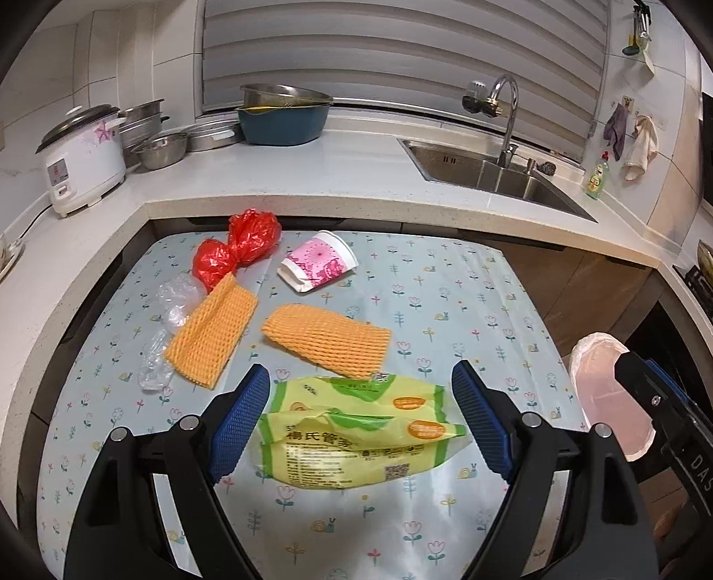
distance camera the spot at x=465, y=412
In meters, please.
0.096 meters.

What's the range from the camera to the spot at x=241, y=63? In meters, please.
0.677 meters.

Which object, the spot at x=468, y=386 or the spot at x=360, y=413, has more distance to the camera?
The spot at x=360, y=413.

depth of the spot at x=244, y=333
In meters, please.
0.305 meters.

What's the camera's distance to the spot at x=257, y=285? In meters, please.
0.366 meters.

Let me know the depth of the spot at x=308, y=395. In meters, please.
0.215 meters.

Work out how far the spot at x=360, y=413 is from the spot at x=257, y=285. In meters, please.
0.233 meters.

